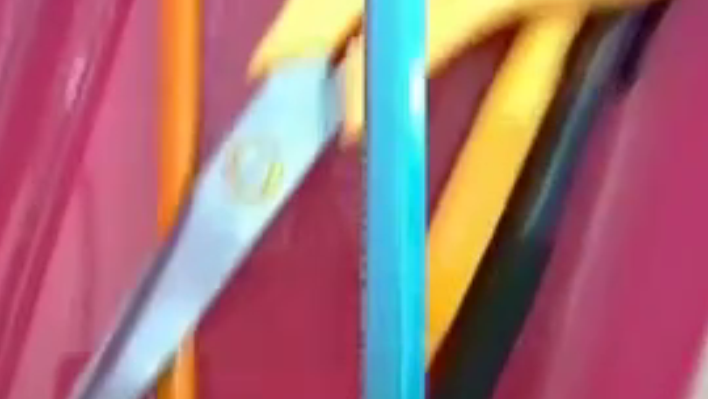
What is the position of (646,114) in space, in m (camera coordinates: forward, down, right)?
(0.175, -0.016, 0.056)

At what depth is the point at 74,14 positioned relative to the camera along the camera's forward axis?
172 mm

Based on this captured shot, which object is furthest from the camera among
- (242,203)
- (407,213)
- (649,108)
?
(649,108)

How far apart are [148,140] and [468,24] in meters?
0.065

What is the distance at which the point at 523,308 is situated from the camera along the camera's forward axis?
163mm

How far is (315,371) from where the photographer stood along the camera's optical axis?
0.168 metres

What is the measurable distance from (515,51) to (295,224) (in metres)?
0.053

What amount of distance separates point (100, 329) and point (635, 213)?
0.351ft

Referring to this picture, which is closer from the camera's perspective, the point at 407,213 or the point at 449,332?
the point at 407,213

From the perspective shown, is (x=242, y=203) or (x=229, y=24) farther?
(x=229, y=24)

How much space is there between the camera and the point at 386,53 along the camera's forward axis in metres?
0.094

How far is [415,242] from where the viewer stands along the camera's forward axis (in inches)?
3.60

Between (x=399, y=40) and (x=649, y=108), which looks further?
(x=649, y=108)

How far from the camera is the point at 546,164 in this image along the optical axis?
0.167 meters

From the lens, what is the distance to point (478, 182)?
0.532 ft

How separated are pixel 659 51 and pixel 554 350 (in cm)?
6.1

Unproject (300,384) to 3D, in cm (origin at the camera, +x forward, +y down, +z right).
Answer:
(16.7, 3.7, -1.1)

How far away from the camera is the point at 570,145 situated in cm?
16.9

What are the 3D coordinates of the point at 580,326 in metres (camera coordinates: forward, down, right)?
(0.168, 0.025, 0.044)

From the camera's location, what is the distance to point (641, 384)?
153mm

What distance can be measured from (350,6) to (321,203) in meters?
0.038

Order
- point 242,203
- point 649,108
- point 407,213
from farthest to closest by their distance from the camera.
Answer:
1. point 649,108
2. point 242,203
3. point 407,213
